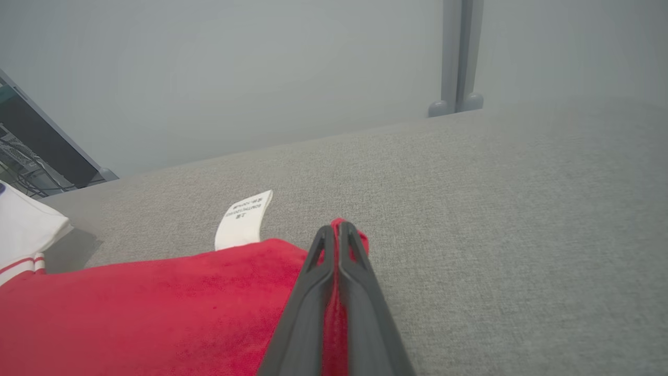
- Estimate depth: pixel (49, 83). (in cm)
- 58.8 centimetres
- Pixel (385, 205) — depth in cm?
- 20.4 centimetres
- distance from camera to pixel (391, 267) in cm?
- 16.4 centimetres
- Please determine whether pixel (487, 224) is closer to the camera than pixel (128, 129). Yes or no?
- yes
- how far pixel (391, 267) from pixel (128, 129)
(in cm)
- 81.1 centimetres
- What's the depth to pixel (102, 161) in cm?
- 76.0 centimetres
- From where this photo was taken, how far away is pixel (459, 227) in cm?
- 17.4 centimetres
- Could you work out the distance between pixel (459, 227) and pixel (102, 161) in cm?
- 99.0 centimetres
